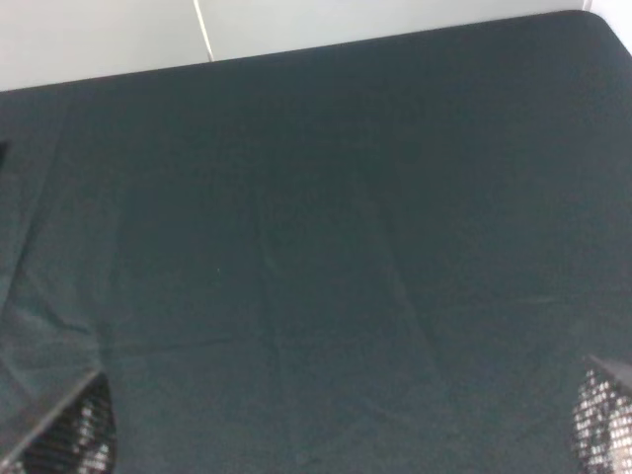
Estimate the camera's range to point column 539, row 92. A rough figure will do. Write numbers in words.
five hundred seventy-eight millimetres
Estimate the camera's range to point column 155, row 39. A rough figure will do. Write numbers in words.
six hundred sixty-six millimetres
Estimate the camera's range to point column 306, row 184. A rough figure will do. Write numbers in words.
five hundred twenty-four millimetres
Estimate the camera's range to point column 434, row 102. A rough figure will do. Write numbers in words.
five hundred eighty-five millimetres
